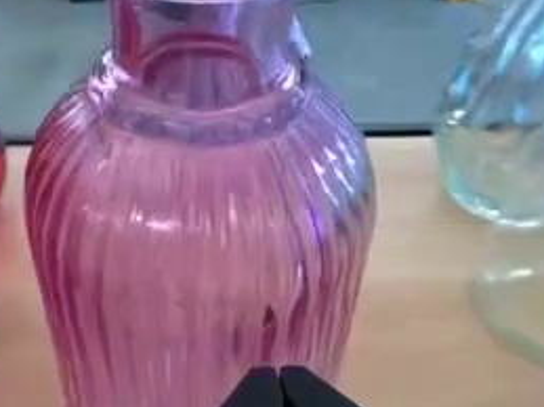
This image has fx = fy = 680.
How far is the spot at pixel (452, 307) away from the pink vase at (194, 225)?
[A] 14.1 centimeters
[B] 30.3 centimeters
A
How far is the spot at pixel (36, 22) away from the spot at pixel (232, 122)?
[A] 929.1 centimeters
[B] 485.8 centimeters
[C] 254.0 centimeters
C
How far is the spot at pixel (521, 219) away from the spot at pixel (7, 319)?
[A] 37.7 centimeters
[B] 174.3 centimeters
[C] 81.0 centimeters
[D] 17.5 centimeters
D
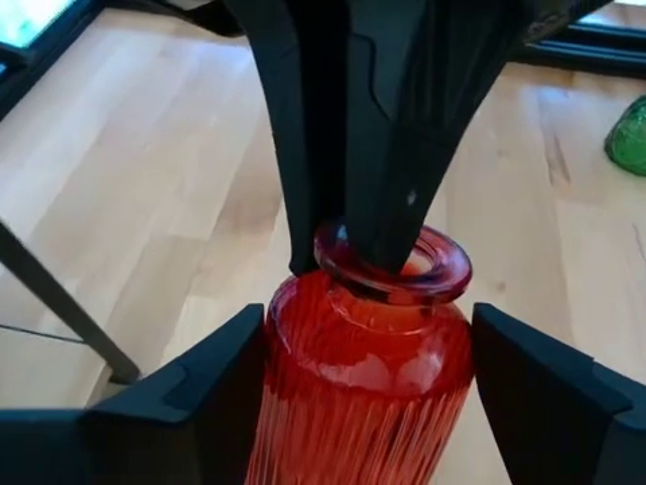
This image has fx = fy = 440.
How far is the red vase at (365, 357) away from the spot at pixel (560, 357)?
[A] 3.5 centimeters
[B] 1.9 centimeters
A
How far is the spot at pixel (117, 315) away from the spot at pixel (211, 142)?
[A] 16.9 centimeters
[B] 23.8 centimeters
A
How far is the spot at pixel (53, 201) away from the spot at pixel (128, 113)?
[A] 30.9 centimeters
[B] 10.7 centimeters
[C] 52.5 centimeters
[D] 18.2 centimeters
B
